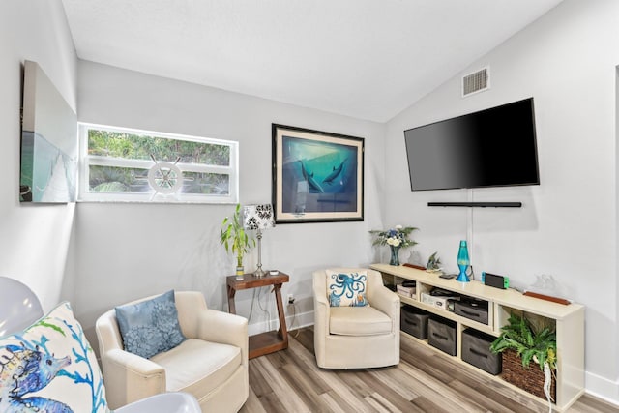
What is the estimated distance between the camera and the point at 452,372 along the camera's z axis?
239cm

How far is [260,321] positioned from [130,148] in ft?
6.60

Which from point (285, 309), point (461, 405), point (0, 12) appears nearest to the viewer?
point (0, 12)

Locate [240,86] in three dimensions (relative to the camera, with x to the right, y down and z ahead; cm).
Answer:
(-65, -113, 279)

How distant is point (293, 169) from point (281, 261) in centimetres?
99

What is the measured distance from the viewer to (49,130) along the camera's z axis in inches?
57.1

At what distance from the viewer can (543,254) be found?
2398 mm

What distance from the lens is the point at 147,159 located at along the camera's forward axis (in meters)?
2.56

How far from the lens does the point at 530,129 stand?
222 cm

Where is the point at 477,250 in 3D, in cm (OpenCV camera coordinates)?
(162, 43, 285)

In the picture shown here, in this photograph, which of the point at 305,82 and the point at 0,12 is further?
the point at 305,82

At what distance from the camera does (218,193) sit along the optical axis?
9.39 feet

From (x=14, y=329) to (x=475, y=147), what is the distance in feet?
9.91

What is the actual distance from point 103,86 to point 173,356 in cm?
206

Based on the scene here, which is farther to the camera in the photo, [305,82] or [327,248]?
[327,248]

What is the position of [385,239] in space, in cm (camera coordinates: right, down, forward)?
(89, 39, 347)

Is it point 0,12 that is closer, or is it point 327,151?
point 0,12

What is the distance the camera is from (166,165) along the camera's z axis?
2.62m

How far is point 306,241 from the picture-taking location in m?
3.29

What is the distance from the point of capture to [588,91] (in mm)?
2162

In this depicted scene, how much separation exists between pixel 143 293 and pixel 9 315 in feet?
5.79

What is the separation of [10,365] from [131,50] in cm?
225

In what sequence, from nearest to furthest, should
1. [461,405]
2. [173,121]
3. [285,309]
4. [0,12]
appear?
1. [0,12]
2. [461,405]
3. [173,121]
4. [285,309]
